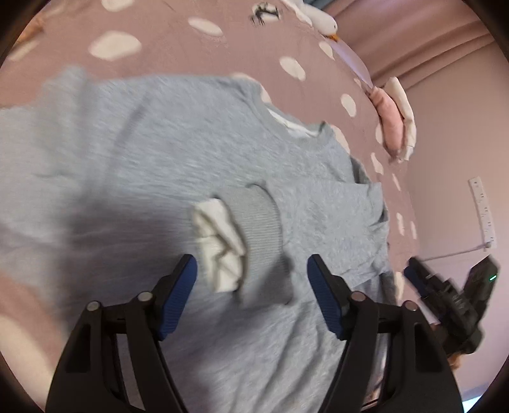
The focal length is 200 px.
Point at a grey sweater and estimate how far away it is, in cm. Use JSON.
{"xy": [107, 166], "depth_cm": 9.9}
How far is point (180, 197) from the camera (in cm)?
12.7
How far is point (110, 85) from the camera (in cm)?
10.9
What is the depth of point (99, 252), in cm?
8.6
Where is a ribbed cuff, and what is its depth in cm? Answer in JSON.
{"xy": [266, 284], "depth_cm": 13.0}
